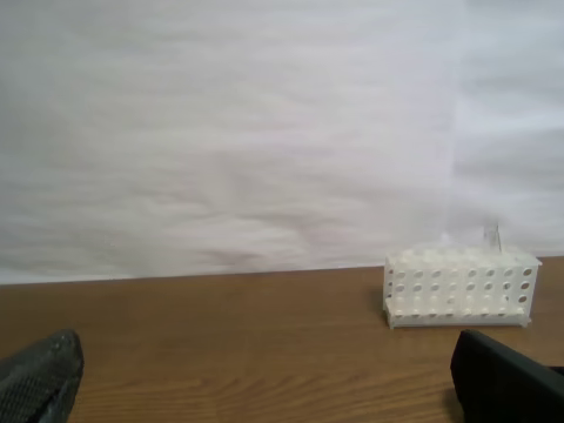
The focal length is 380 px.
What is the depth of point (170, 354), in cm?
49.0
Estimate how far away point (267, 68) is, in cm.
58.9
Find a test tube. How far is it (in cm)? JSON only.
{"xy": [495, 236], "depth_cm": 66.3}
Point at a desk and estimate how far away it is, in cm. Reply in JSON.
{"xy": [192, 342], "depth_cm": 50.9}
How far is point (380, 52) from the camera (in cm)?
57.8
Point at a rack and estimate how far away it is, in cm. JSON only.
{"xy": [461, 288], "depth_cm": 48.5}
